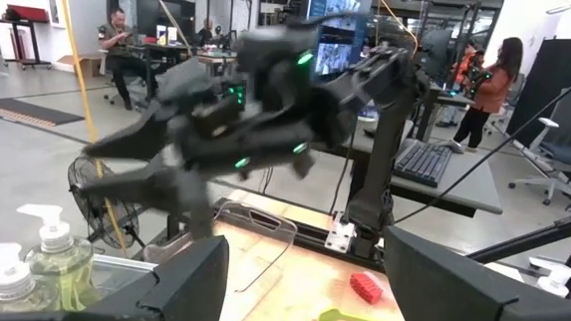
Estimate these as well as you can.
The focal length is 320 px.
Which side of the gripper, left or right, faces toward the white pump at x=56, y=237 in the camera image? Answer in JSON. -> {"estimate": "left"}
If a hand at the photo's centre reaches for the white pump, does it go left or right? Answer in JSON. -> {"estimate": "left"}
